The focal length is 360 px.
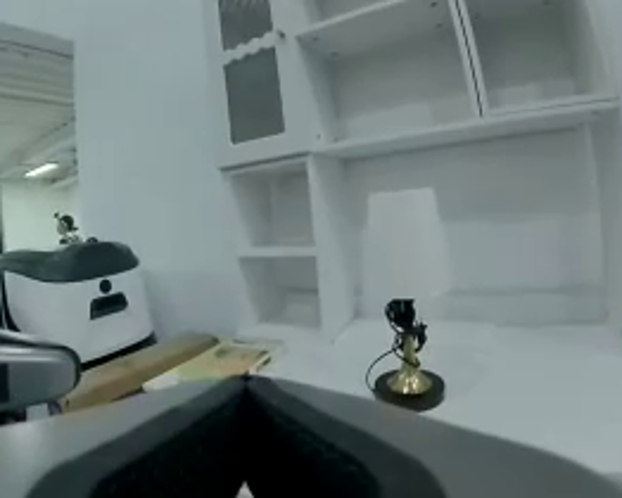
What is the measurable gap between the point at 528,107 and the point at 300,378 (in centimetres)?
74.5

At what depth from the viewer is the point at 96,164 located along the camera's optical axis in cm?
170.0

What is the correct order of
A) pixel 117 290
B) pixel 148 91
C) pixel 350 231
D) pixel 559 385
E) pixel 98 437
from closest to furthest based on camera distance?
pixel 98 437 → pixel 559 385 → pixel 350 231 → pixel 117 290 → pixel 148 91

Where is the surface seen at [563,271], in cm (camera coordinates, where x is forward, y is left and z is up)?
(90.5, -68.3, -7.4)

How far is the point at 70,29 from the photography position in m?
1.717

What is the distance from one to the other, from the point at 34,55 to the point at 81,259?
2.157m

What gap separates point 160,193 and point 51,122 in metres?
3.242

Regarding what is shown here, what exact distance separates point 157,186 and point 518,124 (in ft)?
4.511

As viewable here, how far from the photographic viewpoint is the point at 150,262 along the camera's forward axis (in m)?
1.573

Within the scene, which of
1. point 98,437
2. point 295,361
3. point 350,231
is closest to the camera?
point 98,437

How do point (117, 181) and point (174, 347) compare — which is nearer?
point (174, 347)

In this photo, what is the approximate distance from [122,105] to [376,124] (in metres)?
1.285

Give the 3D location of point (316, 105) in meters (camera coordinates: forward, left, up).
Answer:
(0.946, -0.025, 0.395)

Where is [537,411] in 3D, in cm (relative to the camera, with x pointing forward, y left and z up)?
(56.7, -39.2, -28.1)

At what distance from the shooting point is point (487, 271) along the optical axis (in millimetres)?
993

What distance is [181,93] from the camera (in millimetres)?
1350

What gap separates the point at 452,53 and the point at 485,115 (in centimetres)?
33.4

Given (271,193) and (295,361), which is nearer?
(295,361)

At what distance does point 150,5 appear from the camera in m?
1.364

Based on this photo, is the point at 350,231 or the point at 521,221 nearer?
the point at 521,221

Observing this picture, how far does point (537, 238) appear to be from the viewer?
92.3 centimetres

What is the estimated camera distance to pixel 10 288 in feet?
3.366

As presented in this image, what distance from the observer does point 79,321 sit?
1.099 metres
